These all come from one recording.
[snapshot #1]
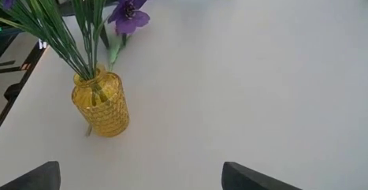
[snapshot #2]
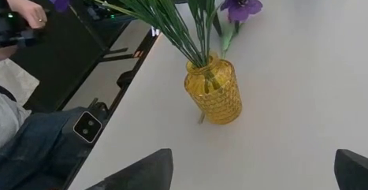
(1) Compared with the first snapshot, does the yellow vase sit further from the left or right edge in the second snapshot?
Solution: left
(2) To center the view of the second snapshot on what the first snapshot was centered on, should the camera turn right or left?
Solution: right
